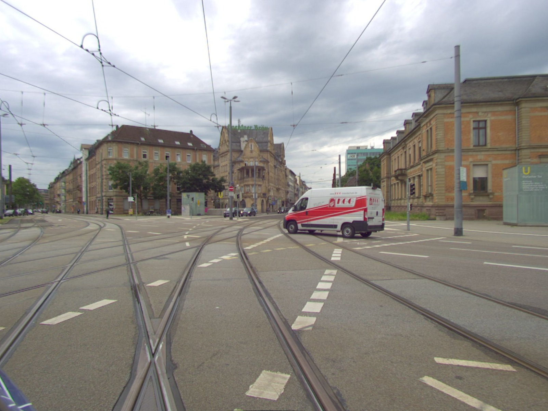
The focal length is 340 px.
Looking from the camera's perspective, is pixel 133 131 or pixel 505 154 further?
pixel 133 131

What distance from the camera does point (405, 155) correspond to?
167 ft

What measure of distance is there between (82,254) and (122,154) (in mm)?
68466

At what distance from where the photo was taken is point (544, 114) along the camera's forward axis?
30889 millimetres

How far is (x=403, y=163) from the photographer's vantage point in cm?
5127

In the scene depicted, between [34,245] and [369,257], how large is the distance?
502 inches

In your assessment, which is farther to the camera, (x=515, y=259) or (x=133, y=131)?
(x=133, y=131)

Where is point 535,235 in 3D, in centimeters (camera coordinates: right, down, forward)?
(1278, 145, 1695)

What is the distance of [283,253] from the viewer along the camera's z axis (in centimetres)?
1026

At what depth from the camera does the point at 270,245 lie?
40.4 ft

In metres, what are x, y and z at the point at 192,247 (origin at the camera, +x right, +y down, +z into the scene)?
(-2.90, 1.44, 12.10)

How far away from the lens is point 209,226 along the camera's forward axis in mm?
23868

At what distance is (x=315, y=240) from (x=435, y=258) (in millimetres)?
5248

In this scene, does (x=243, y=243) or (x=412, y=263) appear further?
(x=243, y=243)

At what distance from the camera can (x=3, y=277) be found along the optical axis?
23.5 feet

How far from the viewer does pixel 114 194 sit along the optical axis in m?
71.7

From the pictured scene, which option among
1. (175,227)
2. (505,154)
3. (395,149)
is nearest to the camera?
(175,227)

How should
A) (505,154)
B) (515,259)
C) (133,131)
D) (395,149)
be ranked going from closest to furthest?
1. (515,259)
2. (505,154)
3. (395,149)
4. (133,131)

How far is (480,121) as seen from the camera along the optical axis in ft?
107

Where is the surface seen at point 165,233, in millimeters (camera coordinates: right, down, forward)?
(-5847, 1455, 18311)

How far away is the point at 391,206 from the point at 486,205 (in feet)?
70.2

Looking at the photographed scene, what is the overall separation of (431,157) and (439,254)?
27.4 m

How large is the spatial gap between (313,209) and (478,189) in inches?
898
